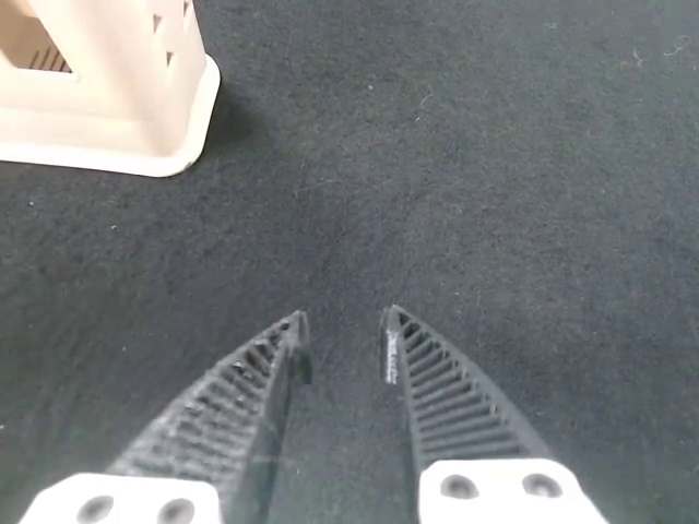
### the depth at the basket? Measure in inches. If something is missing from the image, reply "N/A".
6.8

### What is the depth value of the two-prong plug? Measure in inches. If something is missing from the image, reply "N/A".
N/A

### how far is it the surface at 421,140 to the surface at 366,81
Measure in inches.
1.6

